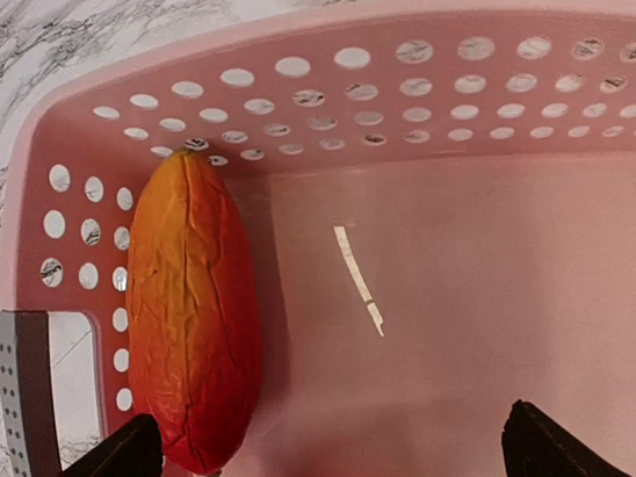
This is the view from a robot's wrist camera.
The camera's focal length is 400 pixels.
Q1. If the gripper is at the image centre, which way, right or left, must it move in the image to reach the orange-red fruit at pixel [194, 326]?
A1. left

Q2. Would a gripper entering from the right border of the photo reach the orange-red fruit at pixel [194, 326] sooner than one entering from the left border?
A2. no

